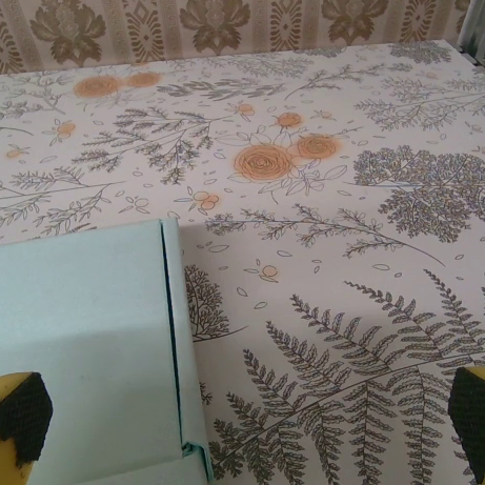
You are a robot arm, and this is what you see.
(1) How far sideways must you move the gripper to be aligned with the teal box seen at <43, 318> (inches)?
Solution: left: 3.0
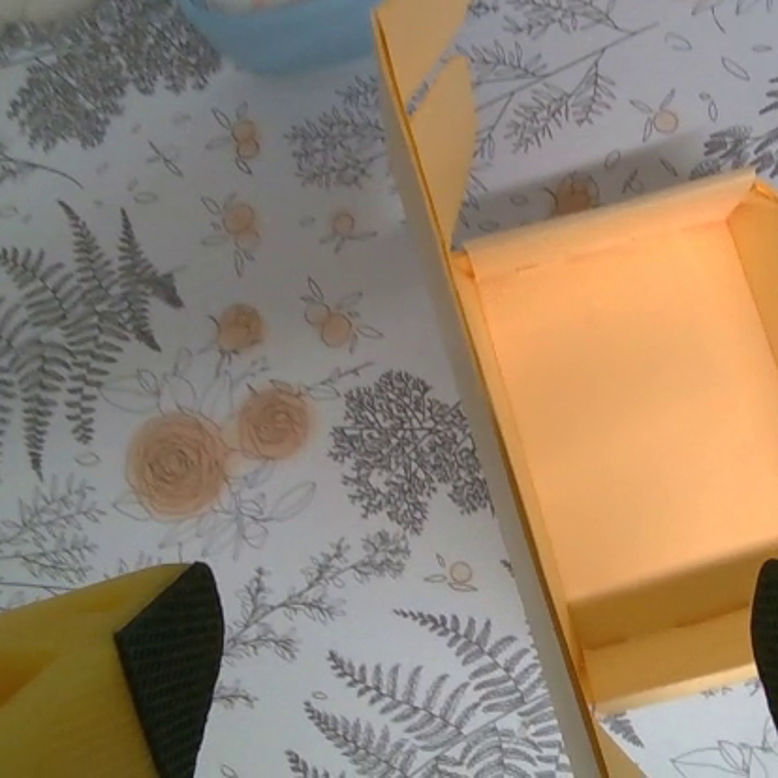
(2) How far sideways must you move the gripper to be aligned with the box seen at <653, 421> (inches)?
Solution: right: 2.5
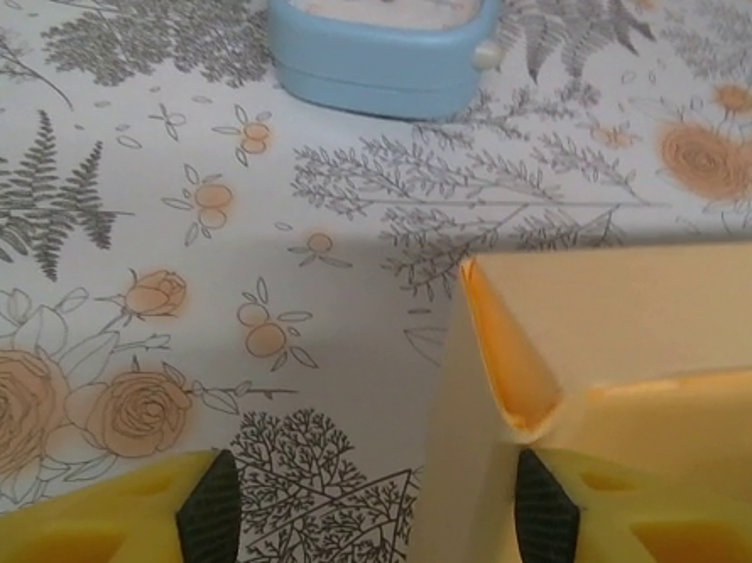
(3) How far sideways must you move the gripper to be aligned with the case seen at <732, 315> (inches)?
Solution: right: 2.4
